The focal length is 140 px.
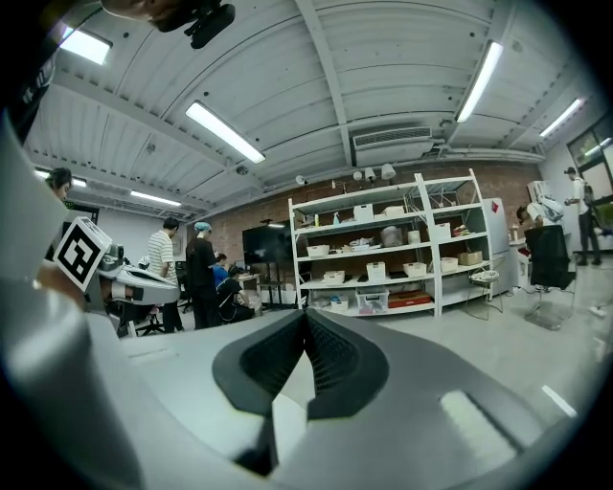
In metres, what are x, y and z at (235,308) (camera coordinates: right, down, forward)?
(-0.990, 0.971, 1.766)

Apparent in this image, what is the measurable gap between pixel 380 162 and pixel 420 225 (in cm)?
128.2

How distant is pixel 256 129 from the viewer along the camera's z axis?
1.699 m

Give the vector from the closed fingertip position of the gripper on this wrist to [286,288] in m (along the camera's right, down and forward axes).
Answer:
(-0.398, 0.959, 2.708)

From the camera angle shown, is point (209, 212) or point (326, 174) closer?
point (326, 174)

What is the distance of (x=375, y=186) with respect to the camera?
2360 mm

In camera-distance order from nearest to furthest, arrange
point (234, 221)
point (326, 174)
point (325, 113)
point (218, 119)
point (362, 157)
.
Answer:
point (218, 119), point (325, 113), point (362, 157), point (326, 174), point (234, 221)

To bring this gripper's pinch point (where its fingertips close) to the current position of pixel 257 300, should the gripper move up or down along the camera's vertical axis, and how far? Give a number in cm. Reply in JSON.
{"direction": "down", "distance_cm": 93.1}

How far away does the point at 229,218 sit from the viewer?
11.463ft

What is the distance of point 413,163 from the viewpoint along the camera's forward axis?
205.9cm

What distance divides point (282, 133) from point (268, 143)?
0.288 meters

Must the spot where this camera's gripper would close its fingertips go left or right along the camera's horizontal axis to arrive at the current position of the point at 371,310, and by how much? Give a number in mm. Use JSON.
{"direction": "right", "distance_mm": 829}

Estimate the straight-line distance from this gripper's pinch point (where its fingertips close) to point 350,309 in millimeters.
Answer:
2130

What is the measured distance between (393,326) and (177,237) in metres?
6.109

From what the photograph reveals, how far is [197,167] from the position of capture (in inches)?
85.12

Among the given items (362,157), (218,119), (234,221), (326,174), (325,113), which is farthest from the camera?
(234,221)

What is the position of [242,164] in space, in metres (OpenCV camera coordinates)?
(-1.138, -1.317, 2.288)

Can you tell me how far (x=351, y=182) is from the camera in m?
2.557

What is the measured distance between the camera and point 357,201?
86.18 inches

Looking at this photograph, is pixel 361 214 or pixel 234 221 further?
pixel 234 221

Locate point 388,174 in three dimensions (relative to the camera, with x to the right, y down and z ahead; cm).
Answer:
(115.1, -90.2, 180.1)

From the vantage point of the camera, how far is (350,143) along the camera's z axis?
2084 mm

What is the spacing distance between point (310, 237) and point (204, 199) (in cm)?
317.1

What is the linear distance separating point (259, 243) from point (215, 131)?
1880mm

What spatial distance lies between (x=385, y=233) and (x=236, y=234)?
3.192 metres

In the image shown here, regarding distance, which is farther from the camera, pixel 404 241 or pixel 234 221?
pixel 234 221

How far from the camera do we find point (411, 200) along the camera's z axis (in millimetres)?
2046
